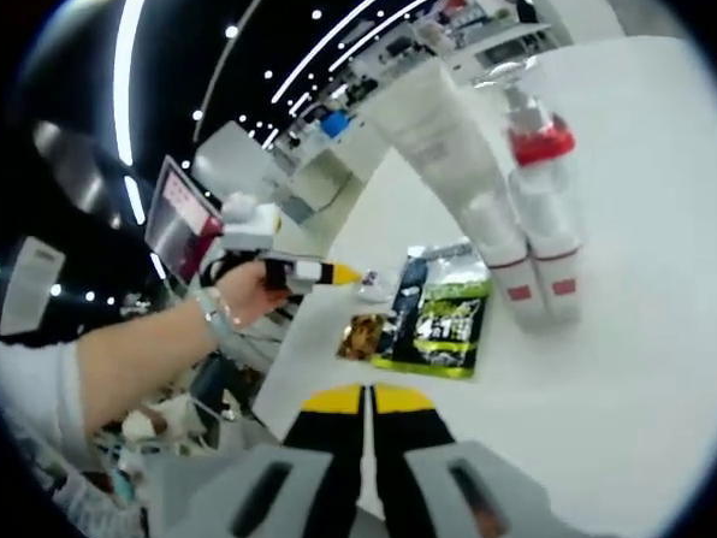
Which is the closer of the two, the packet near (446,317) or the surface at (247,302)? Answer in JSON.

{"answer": "packet near (446,317)"}

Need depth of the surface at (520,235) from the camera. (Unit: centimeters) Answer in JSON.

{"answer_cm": 11.1}

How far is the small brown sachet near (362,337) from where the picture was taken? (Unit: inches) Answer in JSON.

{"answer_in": 11.7}

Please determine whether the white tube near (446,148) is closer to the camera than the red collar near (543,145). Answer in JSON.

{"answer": false}

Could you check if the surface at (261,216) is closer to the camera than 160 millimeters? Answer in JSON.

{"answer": false}

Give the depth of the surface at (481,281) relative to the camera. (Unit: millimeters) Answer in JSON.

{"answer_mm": 216}

